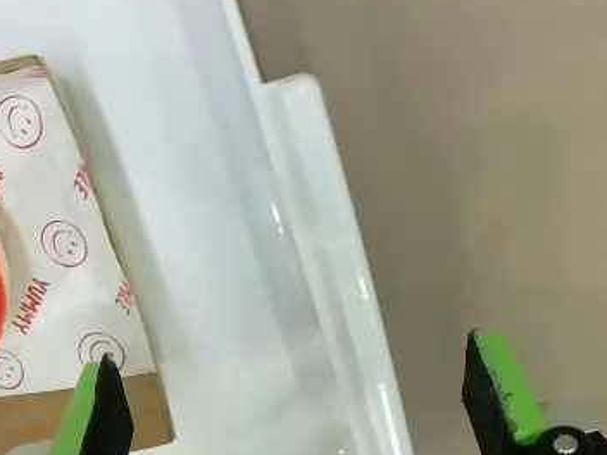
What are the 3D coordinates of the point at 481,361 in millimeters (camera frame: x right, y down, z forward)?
(38, 29, 128)

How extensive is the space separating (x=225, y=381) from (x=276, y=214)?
0.221 feet

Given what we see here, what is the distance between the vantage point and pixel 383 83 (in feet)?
0.644

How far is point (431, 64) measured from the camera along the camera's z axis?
0.195 m

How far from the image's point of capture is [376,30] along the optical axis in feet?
0.625

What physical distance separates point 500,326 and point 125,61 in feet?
0.542

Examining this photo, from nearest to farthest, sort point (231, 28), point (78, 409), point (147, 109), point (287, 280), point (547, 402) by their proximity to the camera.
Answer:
point (78, 409)
point (231, 28)
point (147, 109)
point (287, 280)
point (547, 402)

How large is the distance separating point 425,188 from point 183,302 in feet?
0.299

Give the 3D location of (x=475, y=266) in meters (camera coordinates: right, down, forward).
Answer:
(0.062, 0.014, 0.220)

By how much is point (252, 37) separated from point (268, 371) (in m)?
0.116

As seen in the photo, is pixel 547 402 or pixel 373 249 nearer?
pixel 373 249

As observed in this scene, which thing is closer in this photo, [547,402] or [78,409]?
[78,409]

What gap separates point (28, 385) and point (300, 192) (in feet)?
0.446

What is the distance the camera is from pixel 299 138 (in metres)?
0.174

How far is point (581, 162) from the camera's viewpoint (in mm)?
208

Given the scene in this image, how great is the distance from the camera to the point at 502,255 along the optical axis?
21.9 centimetres

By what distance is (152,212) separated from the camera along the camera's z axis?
0.202 meters

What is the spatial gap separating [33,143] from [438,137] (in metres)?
0.134

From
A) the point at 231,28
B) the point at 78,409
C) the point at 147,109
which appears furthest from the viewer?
the point at 147,109

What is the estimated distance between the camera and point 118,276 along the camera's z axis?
206 millimetres

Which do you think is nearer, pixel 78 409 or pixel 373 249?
pixel 78 409

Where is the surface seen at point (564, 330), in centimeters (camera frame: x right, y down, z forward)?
(10.4, 4.1, 23.2)

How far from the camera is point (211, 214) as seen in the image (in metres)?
0.202
